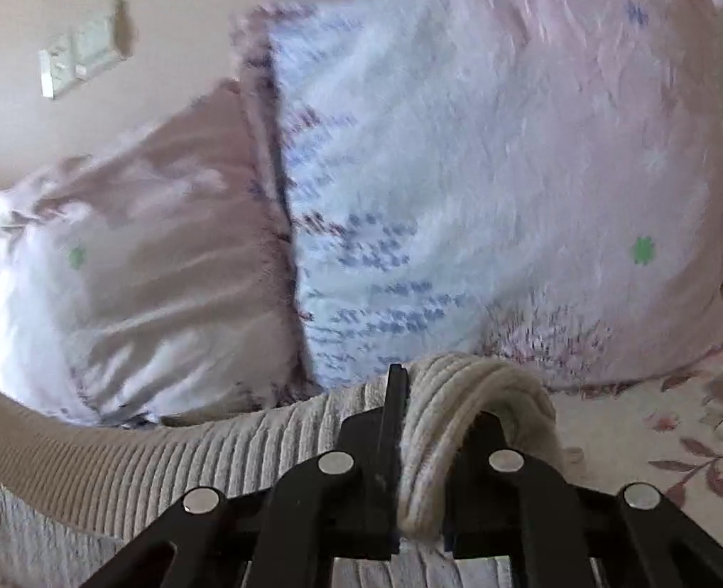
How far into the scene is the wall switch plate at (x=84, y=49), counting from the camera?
0.405m
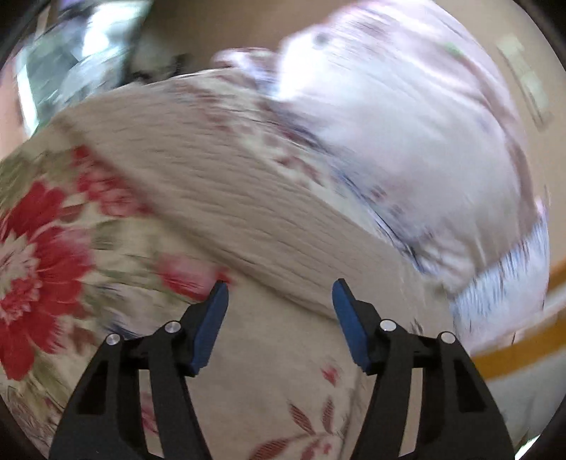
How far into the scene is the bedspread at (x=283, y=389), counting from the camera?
0.122m
